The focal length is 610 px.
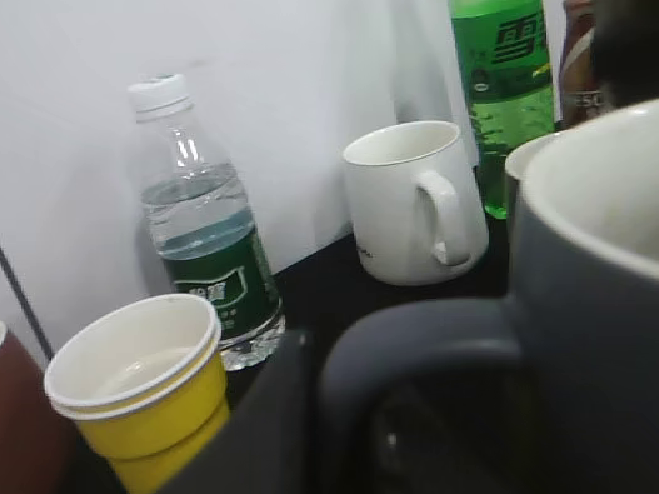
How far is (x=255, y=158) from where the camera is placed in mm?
428

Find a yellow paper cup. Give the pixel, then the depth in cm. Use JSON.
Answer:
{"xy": [148, 388], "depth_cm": 22.1}

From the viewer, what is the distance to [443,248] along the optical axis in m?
0.372

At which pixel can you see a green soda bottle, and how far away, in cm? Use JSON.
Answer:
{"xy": [499, 51], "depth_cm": 38.8}

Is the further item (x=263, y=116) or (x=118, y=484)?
(x=263, y=116)

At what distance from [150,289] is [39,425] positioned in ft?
0.423

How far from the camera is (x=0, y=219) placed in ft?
1.145

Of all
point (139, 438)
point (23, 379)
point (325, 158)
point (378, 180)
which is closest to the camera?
point (139, 438)

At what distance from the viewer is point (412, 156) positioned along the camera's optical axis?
431 millimetres

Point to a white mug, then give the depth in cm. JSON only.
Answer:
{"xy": [412, 201], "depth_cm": 37.0}

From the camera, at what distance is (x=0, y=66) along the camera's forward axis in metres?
0.332

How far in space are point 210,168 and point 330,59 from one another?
0.546 feet

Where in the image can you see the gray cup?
(622, 308)

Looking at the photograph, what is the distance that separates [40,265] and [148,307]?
126 mm

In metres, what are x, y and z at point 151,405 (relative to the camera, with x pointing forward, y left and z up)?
(0.224, 0.064, -0.057)

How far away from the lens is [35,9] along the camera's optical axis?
33.5 cm

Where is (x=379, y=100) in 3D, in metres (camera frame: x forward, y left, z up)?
(0.480, -0.039, 0.115)

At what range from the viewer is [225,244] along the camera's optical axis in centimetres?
33.2

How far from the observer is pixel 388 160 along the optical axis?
43.3 centimetres

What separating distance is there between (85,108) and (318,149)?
6.58 inches
